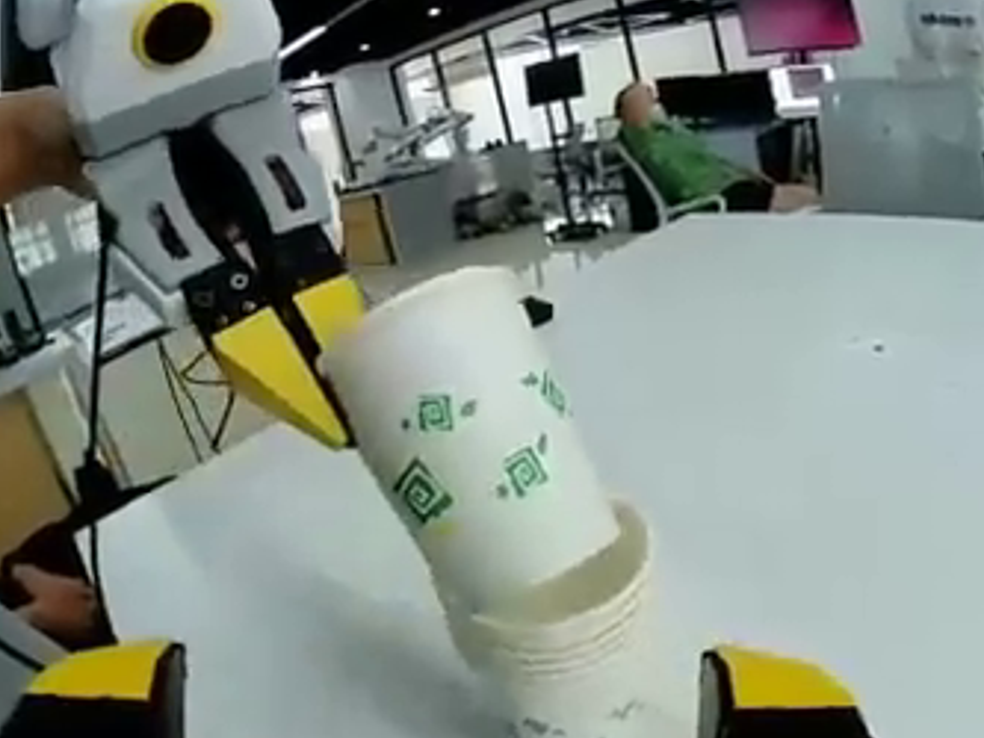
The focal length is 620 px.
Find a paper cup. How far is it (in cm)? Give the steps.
Position in the image: (444, 379)
Edges: (404, 296), (536, 583)
Span in pixels = √((536 - 404)² + (583 - 296)²) = 316 px
Actual span ≈ 8.8 cm
Depth = focal length · actual span / span in pixels = 620 · 8.8 / 316 = 17.3 cm
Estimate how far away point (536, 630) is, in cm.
17.0
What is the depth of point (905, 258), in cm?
67.6
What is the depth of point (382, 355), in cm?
16.7
